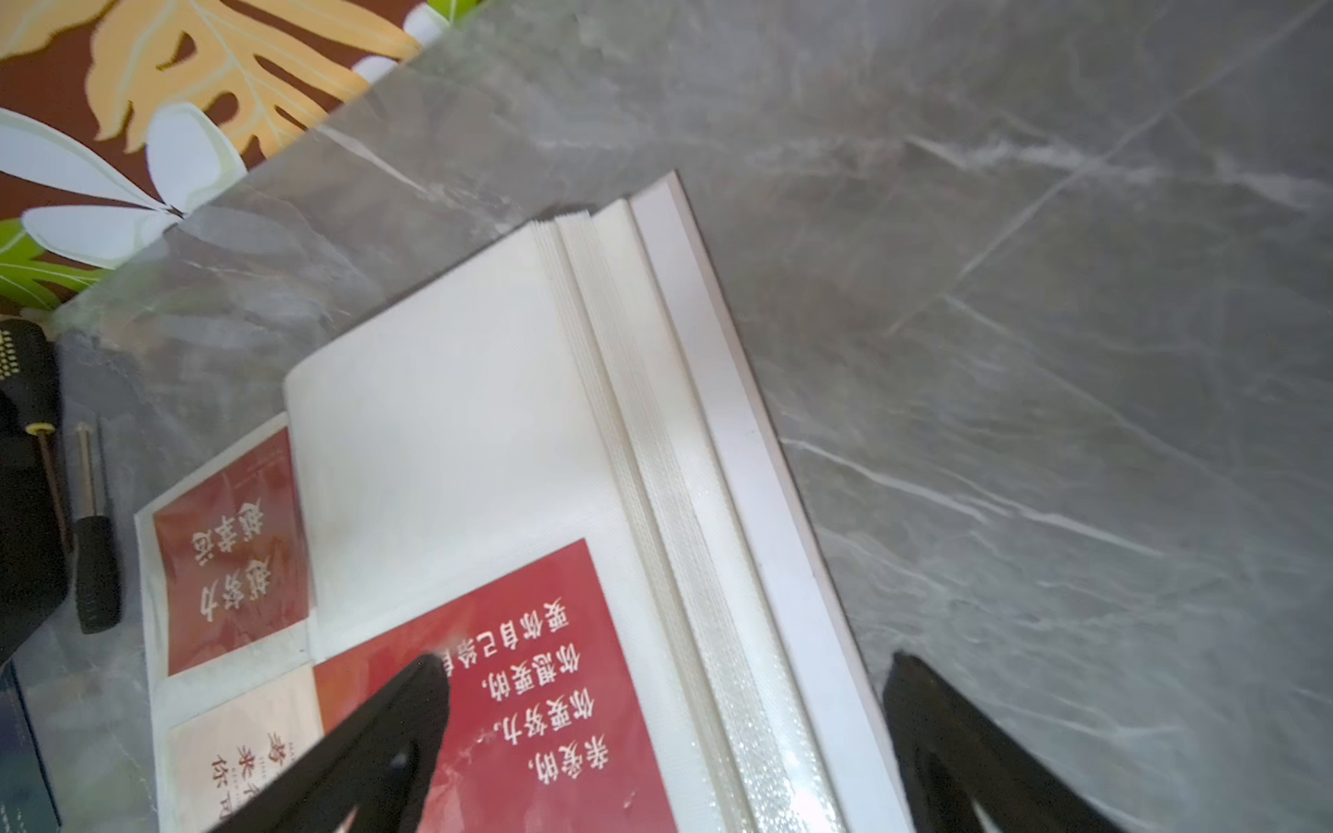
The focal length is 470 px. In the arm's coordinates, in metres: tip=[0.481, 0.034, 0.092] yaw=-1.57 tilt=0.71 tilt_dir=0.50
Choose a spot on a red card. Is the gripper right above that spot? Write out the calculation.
Red card: pixel (229, 530)
Going straight down, the gripper lands at: (745, 604)
Error right in the image ≈ -0.293 m
Error up in the image ≈ 0.011 m
Image right, in the arm's axes = (cos(yaw), sin(yaw)) = (cos(-1.57), sin(-1.57)) = (0.001, -1.000)
Image up, in the arm's axes = (-sin(yaw), cos(yaw)) = (1.000, 0.001)
Move = error right × image right + error up × image up = -0.293 × (0.001, -1.000) + 0.011 × (1.000, 0.001) = (0.011, 0.293) m
Goal = tip + move = (0.481, 0.034) + (0.011, 0.293) = (0.492, 0.327) m
Length of the move = √(0.011² + 0.293²) = 0.293 m
Lined up (within 0.02 m)? 0.293 ≥ 0.02, so no
